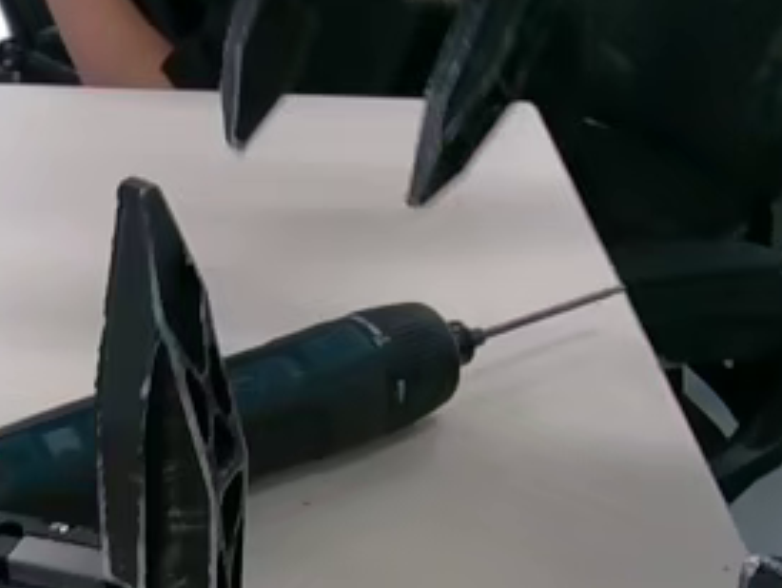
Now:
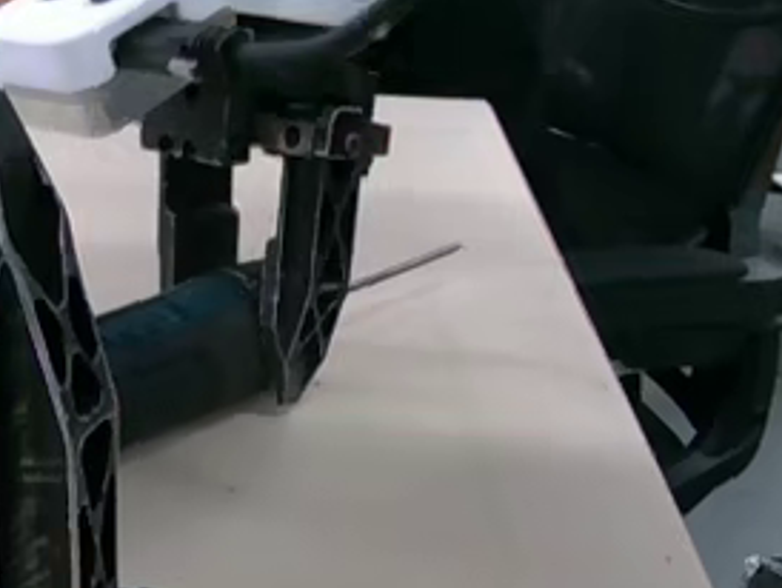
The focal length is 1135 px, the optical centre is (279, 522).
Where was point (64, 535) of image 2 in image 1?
[204, 576]
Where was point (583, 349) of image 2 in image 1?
[637, 360]
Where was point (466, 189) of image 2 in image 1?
[516, 196]
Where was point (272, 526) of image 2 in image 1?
[347, 539]
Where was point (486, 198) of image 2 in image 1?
[536, 205]
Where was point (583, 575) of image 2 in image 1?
[645, 585]
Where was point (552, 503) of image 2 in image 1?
[612, 515]
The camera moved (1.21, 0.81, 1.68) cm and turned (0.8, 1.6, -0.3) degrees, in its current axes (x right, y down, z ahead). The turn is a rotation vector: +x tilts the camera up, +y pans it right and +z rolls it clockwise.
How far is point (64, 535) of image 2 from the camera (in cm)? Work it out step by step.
Match in image 1: (204, 576)
Lens distortion: small
Corrected for the turn = (204, 576) rotated by (-0.8, -1.6, 0.3) degrees = (172, 592)
Disparity in x = 172 - 64 = 108 px
Pixels from centre = 172 - 279 = -107 px
Depth = (focal length * move right - pixels from centre * move ahead) / disparity = (1135 * 1.21 - (-107) * 1.68) / 108 = (1373.35 - (-179.76)) / 108 = 1553.11 / 108 = 14.4 cm
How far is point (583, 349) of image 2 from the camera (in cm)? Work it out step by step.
Match in image 1: (637, 360)
Lens distortion: small
Corrected for the turn = (637, 360) rotated by (-0.8, -1.6, 0.3) degrees = (603, 379)
Disparity in y = 379 - 349 = 30 px
Pixels from centre = 379 - 522 = -143 px
Depth = (focal length * move down - pixels from centre * move ahead) / disparity = (1135 * 0.81 - (-143) * 1.68) / 30 = (919.35 - (-240.24)) / 30 = 1159.59 / 30 = 38.7 cm
